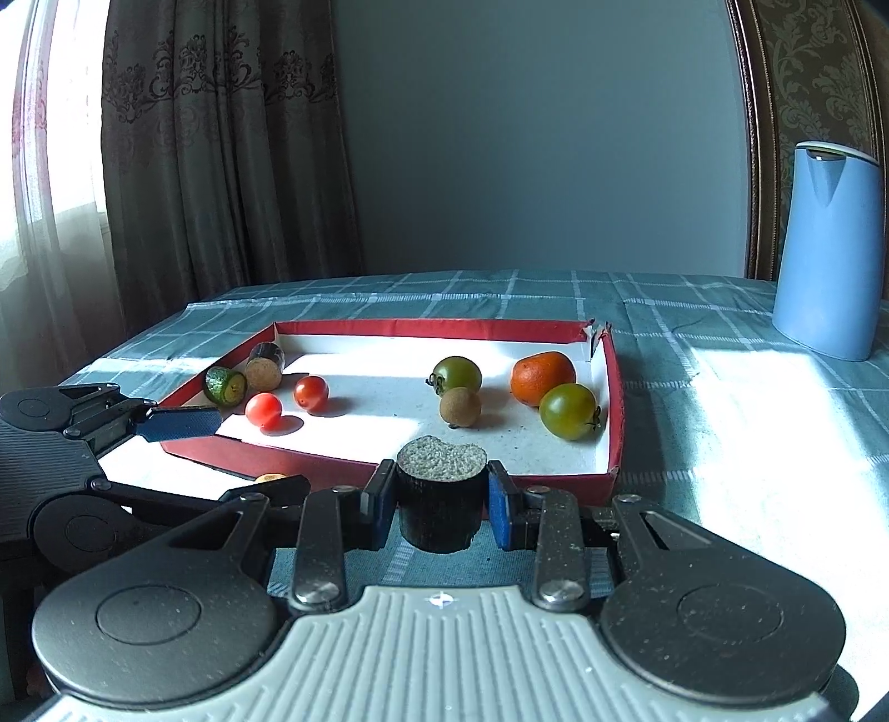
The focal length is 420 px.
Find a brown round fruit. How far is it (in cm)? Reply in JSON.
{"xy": [461, 404], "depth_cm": 26.7}
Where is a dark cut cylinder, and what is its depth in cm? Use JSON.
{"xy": [264, 372], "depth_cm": 33.6}
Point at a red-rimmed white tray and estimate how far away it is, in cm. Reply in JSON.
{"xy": [375, 364], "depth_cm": 37.3}
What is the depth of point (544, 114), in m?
0.959
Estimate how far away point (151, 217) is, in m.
0.820
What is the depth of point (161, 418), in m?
0.185
